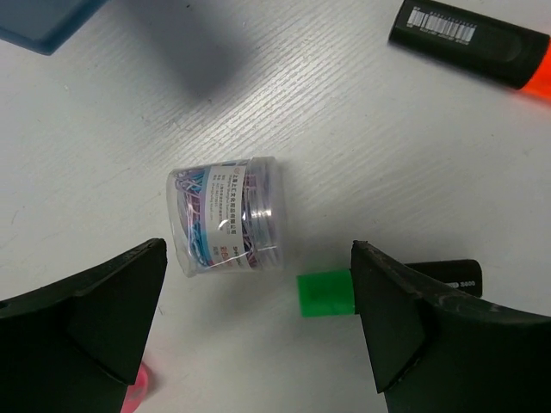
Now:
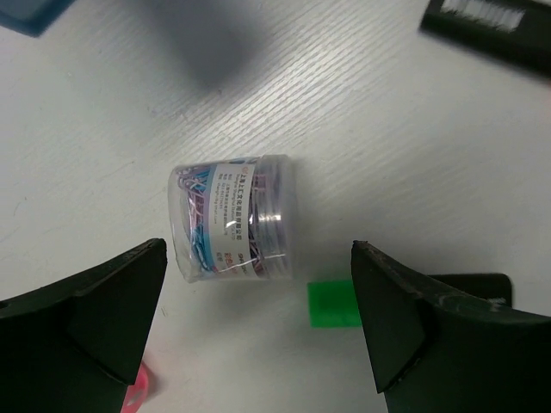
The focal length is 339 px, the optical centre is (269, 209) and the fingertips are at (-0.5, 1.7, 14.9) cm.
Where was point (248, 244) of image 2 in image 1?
[242, 238]
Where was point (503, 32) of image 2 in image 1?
[461, 44]
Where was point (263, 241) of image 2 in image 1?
[256, 235]
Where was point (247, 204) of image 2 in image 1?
[240, 202]
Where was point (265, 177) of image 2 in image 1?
[255, 177]
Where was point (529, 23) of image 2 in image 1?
[481, 37]
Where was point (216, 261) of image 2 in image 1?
[213, 256]
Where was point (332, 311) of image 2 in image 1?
[322, 301]
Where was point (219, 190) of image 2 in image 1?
[213, 190]
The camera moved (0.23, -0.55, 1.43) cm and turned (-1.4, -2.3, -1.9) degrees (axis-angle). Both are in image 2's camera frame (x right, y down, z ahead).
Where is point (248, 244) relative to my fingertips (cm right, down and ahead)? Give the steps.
Same point in image 1: (242, 238)
Lens distortion: small
With the camera's turn undone = (242, 238) rotated by (1.4, 2.3, 1.9) degrees = (255, 229)
Shift in y = 229 − 244 = -15 px
Pixels from centre = 229 − 209 = 20 px
Depth = (focal length × move down − pixels from centre × move ahead) / shift = (339 × (-0.55) − 20 × 1.43) / (-15) = (-186.45 − 28.6) / (-15) = -215.05 / (-15) = 14.3 cm
Right of the camera = (x − centre x) × depth / focal length = (248 − 269) × 14.3 / 339 = -0.9 cm
Down from the camera = (y − centre y) × depth / focal length = (244 − 209) × 14.3 / 339 = 1.5 cm
Offset = (right, down, depth) − fingertips = (-0.9, 1.5, 14.3) − (-0.5, 1.7, 14.9) = (-0.4, -0.2, -0.6) cm
Would closing now pinch that exact spot? yes
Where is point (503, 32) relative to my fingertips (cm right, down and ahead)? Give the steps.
Same point in image 1: (461, 44)
Lens distortion: small
With the camera's turn undone = (461, 44) rotated by (1.4, 2.3, 1.9) degrees = (488, 36)
Shift in x = 488 − 503 = -15 px
Pixels from centre = 488 − 269 = 219 px
Depth = (focal length × move right − pixels from centre × move ahead) / shift = (339 × 0.23 − 219 × 1.43) / (-15) = (77.97 − 313.17) / (-15) = -235.2 / (-15) = 15.7 cm
Right of the camera ≈ 11.0 cm
Down from the camera ≈ -8.3 cm
Offset = (right, down, depth) − fingertips = (11.0, -8.3, 15.7) − (-0.5, 1.7, 14.9) = (11.5, -10.0, 0.8) cm
Would closing now pinch that exact spot? no
